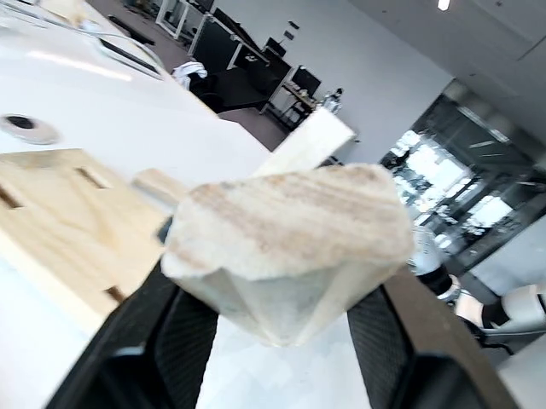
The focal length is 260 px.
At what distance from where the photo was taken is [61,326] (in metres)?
0.196

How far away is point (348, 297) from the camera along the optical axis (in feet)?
0.219

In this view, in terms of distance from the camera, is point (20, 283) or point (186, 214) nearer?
point (186, 214)

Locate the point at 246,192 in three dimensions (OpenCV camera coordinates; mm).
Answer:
(-8, -7, 60)

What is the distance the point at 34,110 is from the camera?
1.148 ft

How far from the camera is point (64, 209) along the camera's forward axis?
0.242 m

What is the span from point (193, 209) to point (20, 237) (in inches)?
9.24

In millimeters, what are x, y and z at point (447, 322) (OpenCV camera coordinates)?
(36, 21, 56)

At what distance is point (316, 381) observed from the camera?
30.0cm

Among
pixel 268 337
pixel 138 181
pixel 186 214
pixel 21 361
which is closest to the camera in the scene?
pixel 186 214

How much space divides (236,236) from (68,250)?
235 millimetres

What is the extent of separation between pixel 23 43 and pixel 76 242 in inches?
19.46

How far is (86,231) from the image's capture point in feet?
0.787

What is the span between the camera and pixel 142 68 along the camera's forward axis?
70.6 centimetres

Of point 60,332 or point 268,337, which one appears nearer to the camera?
point 268,337

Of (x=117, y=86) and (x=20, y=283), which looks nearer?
(x=20, y=283)

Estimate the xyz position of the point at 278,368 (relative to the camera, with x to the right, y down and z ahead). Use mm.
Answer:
(0, 159, 283)

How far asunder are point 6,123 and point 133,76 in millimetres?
430

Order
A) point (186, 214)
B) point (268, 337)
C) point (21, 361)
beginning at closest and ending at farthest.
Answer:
point (186, 214)
point (268, 337)
point (21, 361)

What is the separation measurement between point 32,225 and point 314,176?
0.867 feet

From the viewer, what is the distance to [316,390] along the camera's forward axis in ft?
0.954

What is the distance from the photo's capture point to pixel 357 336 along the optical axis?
0.268 ft

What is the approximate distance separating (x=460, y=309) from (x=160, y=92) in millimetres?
800
